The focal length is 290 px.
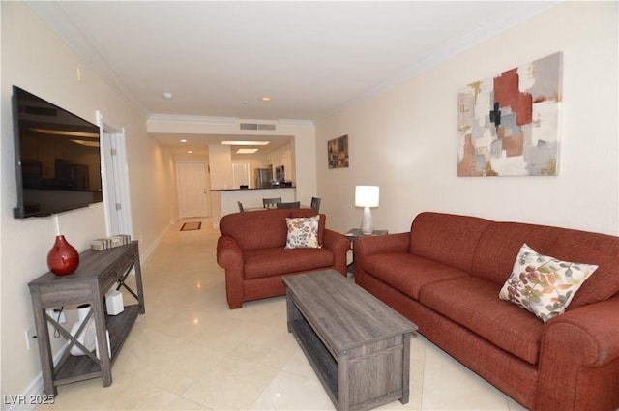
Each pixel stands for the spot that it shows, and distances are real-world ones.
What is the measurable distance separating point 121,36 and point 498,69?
10.3 ft

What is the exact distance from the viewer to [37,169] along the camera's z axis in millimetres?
1715

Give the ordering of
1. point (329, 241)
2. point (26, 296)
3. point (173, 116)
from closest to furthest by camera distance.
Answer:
point (26, 296)
point (329, 241)
point (173, 116)

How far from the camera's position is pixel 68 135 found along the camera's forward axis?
2070 mm

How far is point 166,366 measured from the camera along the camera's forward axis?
2035 millimetres

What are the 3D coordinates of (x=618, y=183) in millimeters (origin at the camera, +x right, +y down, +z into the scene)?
(1867, -134, 1773)

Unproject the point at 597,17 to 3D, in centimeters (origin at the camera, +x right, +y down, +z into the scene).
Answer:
(178, -116, 182)

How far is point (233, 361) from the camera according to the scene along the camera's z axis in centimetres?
206

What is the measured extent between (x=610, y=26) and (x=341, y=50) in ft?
6.25

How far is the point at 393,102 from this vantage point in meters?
3.75

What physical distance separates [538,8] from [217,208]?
7368 mm

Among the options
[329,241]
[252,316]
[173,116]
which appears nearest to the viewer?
[252,316]

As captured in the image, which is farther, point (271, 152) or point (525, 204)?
point (271, 152)

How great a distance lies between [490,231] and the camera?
91.9 inches

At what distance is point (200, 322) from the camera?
2635 millimetres

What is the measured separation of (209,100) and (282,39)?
87.7 inches

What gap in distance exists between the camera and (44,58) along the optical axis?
2039 mm

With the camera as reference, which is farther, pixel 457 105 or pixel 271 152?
pixel 271 152

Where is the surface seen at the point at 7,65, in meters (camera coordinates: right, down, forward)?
(-1.68, -0.78, 1.64)

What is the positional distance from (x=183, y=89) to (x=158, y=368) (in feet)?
10.8

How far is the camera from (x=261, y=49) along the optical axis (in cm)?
278

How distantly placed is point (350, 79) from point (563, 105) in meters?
2.29

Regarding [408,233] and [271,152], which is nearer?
[408,233]
